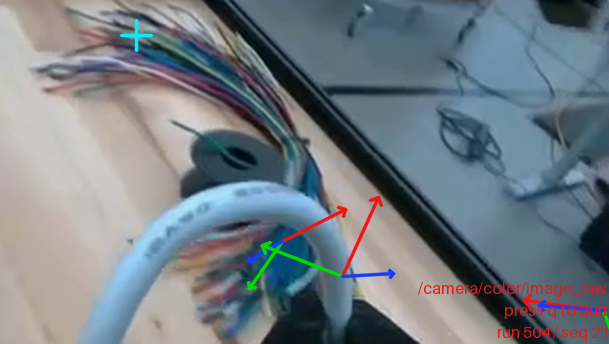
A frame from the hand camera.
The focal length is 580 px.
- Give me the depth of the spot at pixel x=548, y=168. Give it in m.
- 2.84 m
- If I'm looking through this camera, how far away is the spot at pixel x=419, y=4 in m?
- 3.73 m
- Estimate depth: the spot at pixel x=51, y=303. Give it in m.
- 0.29 m
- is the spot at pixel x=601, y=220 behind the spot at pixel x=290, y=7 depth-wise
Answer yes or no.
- No
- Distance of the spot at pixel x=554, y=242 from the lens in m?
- 2.30 m
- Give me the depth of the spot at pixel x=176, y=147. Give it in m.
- 0.44 m
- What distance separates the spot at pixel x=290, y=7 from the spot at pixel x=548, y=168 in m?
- 1.49 m
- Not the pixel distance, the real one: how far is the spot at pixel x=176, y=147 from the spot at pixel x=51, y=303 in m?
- 0.18 m
